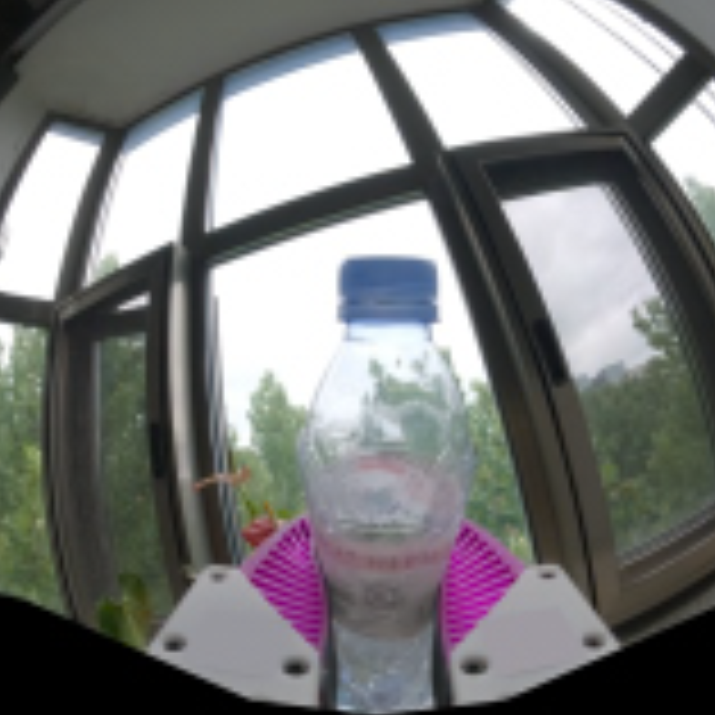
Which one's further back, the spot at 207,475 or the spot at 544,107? spot at 544,107
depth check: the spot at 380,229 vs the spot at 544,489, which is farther spot at 380,229
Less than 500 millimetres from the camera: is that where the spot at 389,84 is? No
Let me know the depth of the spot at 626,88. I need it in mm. 827
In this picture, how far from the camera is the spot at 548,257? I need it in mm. 813
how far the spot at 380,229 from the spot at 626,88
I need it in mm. 988
